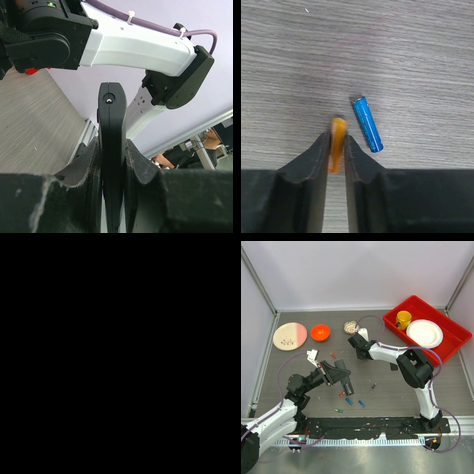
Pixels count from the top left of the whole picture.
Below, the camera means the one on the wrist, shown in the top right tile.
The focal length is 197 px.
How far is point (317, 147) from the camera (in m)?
0.113
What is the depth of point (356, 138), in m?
0.153
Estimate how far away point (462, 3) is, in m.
0.139
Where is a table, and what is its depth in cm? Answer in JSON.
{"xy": [253, 55], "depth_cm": 13.6}
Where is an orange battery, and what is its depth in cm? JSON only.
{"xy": [338, 129], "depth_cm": 14.3}
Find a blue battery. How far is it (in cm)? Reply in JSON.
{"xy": [368, 124], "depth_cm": 14.2}
